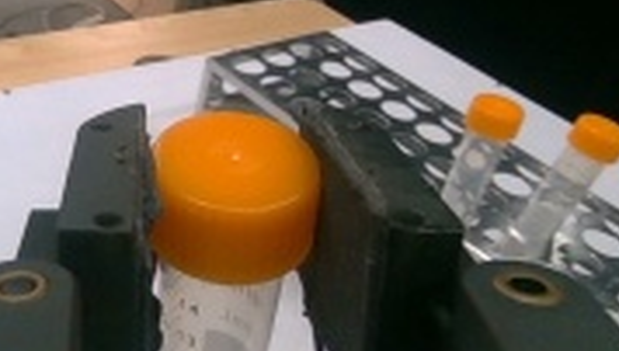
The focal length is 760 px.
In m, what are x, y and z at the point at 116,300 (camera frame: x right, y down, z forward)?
(-0.020, 0.013, 0.077)

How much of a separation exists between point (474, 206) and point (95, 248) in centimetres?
28.7

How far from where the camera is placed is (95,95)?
490 millimetres

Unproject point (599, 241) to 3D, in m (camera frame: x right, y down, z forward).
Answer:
(0.125, 0.029, 0.368)

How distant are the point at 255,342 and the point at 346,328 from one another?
0.095ft

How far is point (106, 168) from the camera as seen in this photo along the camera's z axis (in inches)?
3.51

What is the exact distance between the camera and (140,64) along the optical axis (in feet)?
1.911

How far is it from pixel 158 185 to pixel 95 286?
0.077 ft

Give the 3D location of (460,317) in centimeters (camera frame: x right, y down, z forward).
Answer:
(1.4, 1.4, 7.8)

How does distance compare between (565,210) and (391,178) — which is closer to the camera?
(391,178)

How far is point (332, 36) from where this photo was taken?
48.4cm

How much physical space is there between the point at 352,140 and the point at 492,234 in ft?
0.842

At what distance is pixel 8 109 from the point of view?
44.9 cm

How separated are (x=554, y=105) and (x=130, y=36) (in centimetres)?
90.0

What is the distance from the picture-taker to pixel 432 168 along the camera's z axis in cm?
38.0

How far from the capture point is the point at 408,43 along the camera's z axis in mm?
704

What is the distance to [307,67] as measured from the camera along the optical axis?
1.441 feet

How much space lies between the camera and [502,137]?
32.4cm

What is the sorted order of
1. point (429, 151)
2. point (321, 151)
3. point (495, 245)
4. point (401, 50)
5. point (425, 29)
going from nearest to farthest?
point (321, 151), point (495, 245), point (429, 151), point (401, 50), point (425, 29)

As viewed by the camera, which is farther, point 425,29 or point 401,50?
point 425,29

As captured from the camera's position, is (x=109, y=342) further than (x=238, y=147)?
No

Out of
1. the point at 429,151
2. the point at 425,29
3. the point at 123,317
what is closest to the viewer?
the point at 123,317

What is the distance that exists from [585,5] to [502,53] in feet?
0.550
